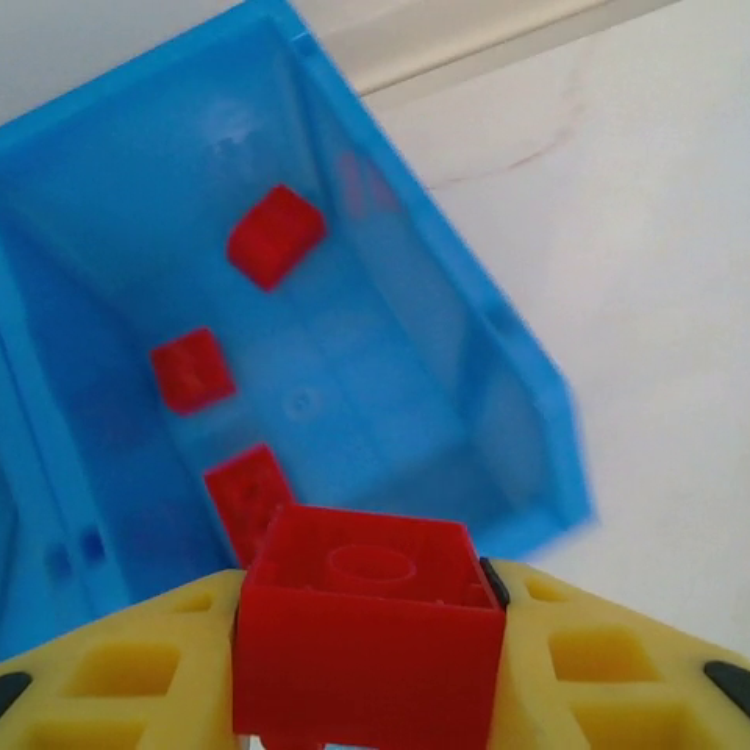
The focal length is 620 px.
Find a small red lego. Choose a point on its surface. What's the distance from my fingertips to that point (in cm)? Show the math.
Where the fingertips would meet: pixel (365, 602), depth ≈ 9.4 cm
Small red lego: pixel (189, 366), depth ≈ 30.1 cm
Forward = object depth − fingertip depth = 30.1 − 9.4 = 20.7 cm
Right of the fingertips ≈ -8.3 cm
Down from the fingertips ≈ -3.9 cm
Total distance = √(forward² + right² + down²) = √(20.7² + (-8.3)² + (-3.9)²) = 22.6 cm
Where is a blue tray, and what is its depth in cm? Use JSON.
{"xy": [36, 258], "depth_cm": 25.0}
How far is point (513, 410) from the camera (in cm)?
20.9
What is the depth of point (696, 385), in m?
0.288
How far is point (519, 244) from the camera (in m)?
0.325
